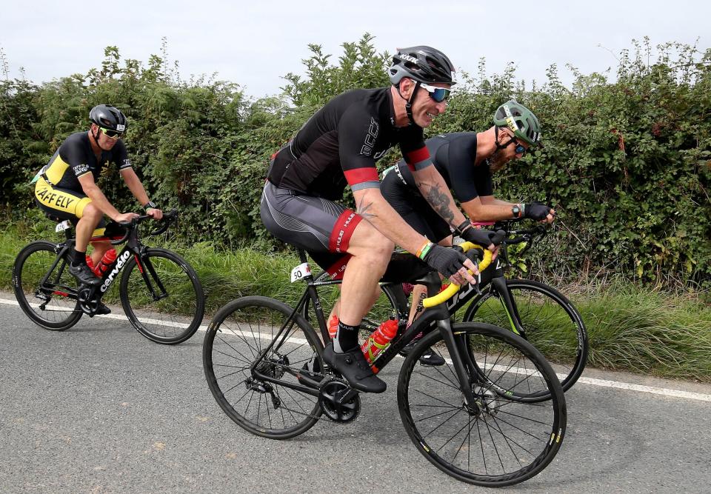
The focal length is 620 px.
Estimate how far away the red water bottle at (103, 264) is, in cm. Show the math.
Edge pixels: (115, 249), (96, 275)
True span ≈ 30.5 cm
Span in the image = sqrt((115 - 96)^2 + (275 - 249)^2) = 32 px
Distance from the camera = focal length * true span / span in the image = 620 * 30.5 / 32 = 590.9 cm
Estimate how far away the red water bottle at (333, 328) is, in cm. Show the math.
Edge pixels: (335, 315), (330, 338)
True span ≈ 14.6 cm
Span in the image = sqrt((335 - 330)^2 + (338 - 315)^2) = 24 px
Distance from the camera = focal length * true span / span in the image = 620 * 14.6 / 24 = 377.2 cm
